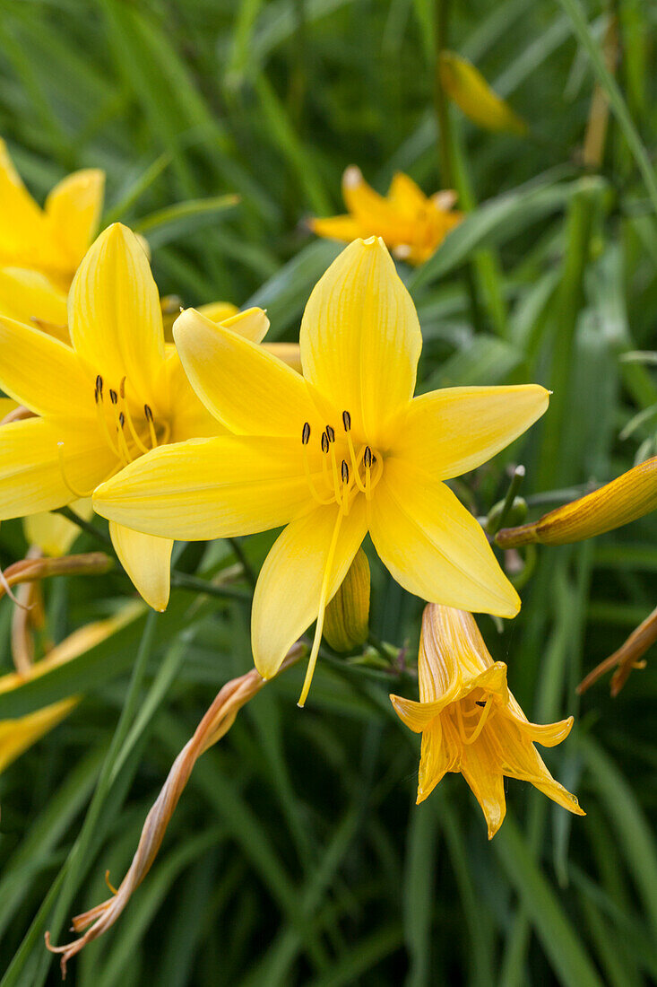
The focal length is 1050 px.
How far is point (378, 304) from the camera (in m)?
0.21
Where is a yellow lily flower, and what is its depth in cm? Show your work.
Position in the image: (331, 458)
Opposite edges: (98, 490), (543, 411)
Apparent size = sqrt((543 - 98)^2 + (490 - 411)^2) = 452 px
Real size: about 9.5 cm
Distance from the camera = focal length * real size / apparent size = 1050 * 9.5 / 452 = 22.1 cm
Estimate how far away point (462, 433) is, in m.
0.21
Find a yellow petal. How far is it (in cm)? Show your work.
Position in the image: (208, 489)
Opposite edges: (94, 501), (305, 479)
Apparent size = sqrt((305 - 94)^2 + (501 - 479)^2) = 212 px
Real size: about 4.5 cm
Distance from the camera = focal length * real size / apparent size = 1050 * 4.5 / 212 = 22.3 cm
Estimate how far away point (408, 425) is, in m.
0.22
